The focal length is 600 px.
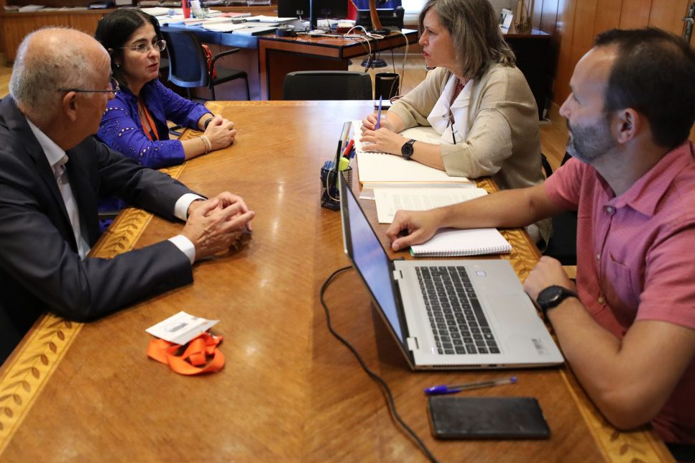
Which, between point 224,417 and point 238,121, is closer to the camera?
point 224,417

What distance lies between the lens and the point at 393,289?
1193 millimetres

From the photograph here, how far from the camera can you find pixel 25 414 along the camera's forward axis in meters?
0.95

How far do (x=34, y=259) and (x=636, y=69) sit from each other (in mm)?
1182

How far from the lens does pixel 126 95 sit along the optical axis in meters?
2.35

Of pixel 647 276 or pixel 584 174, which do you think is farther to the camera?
pixel 584 174

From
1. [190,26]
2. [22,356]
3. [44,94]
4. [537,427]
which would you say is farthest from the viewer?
[190,26]

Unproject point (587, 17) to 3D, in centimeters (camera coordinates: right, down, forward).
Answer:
(184, -164, 463)

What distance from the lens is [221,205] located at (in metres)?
1.56

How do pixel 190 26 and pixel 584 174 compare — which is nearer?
pixel 584 174

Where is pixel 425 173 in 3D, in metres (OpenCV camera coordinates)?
(0.25, -0.18, 1.89)

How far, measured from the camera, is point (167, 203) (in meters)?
1.65

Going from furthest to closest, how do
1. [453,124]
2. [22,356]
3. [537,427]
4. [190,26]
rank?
[190,26] → [453,124] → [22,356] → [537,427]

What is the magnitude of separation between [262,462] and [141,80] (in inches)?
74.7

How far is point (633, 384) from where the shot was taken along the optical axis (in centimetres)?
90

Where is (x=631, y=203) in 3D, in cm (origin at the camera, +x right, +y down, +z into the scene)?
(53, -5, 112)

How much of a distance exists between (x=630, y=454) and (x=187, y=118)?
2131 millimetres

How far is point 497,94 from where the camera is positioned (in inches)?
76.3

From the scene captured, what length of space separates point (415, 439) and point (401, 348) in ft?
0.53

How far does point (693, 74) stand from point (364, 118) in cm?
160

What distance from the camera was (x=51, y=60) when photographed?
1350mm

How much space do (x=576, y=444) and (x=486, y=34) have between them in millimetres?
1520

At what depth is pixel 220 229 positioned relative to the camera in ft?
4.69
